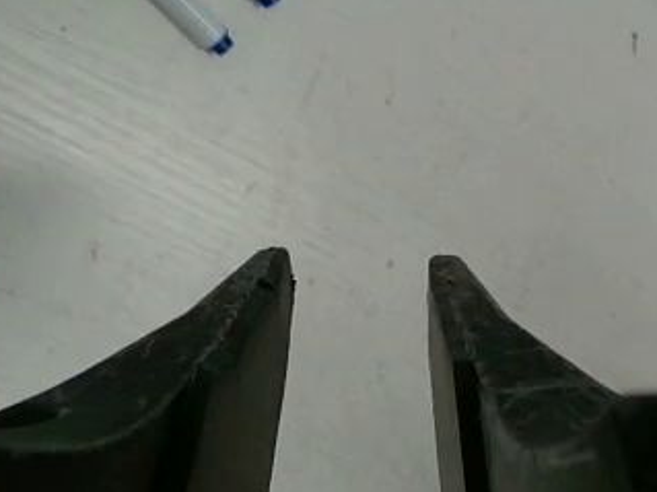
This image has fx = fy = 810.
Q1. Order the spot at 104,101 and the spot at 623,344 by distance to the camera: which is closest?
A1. the spot at 104,101

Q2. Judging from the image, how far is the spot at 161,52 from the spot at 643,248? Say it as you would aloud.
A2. twenty-five centimetres

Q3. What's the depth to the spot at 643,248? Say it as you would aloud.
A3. thirty-nine centimetres

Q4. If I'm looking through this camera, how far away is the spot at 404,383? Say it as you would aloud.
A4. thirty-three centimetres

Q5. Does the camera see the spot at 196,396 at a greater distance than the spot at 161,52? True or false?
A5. false

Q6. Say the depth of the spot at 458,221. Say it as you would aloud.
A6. thirty-three centimetres

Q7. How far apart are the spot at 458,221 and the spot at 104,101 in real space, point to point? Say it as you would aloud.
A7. fifteen centimetres

